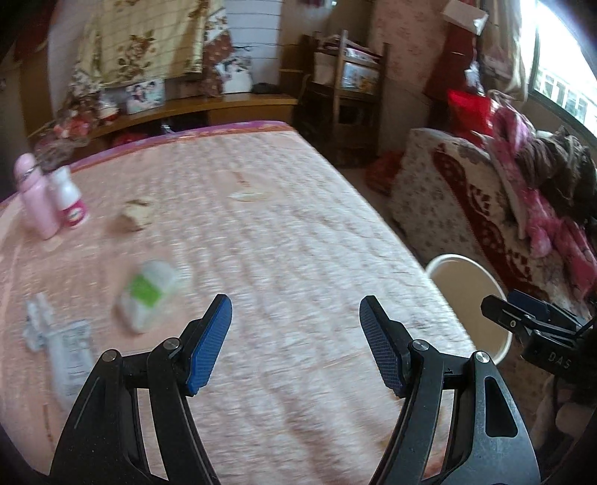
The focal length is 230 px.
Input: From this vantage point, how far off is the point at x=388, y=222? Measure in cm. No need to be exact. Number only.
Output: 106
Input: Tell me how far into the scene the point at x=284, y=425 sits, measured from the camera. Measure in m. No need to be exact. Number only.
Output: 0.14
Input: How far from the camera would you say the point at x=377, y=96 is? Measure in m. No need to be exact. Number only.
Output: 1.22
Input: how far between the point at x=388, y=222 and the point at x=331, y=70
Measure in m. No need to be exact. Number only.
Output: 0.97
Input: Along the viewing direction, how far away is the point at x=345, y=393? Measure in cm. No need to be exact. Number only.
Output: 17
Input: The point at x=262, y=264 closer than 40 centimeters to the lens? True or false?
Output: True.
